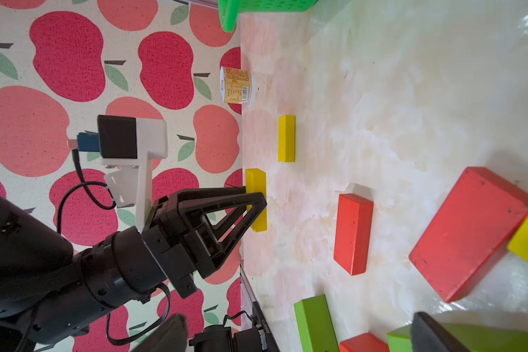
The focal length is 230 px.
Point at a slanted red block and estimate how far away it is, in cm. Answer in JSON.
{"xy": [460, 246], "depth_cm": 11.5}
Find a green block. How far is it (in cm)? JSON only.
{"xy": [316, 334], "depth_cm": 24.6}
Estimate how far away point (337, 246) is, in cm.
21.2
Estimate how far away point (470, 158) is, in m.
0.123
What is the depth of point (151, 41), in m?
0.642
